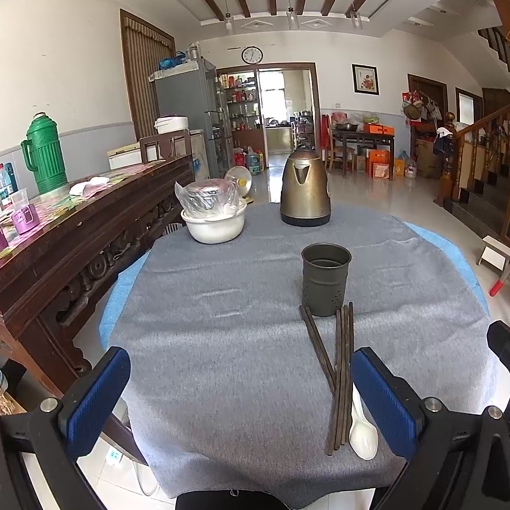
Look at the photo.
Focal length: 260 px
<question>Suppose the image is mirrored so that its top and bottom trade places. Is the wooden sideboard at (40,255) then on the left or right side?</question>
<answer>left</answer>
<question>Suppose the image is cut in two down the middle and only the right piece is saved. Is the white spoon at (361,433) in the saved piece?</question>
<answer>yes</answer>
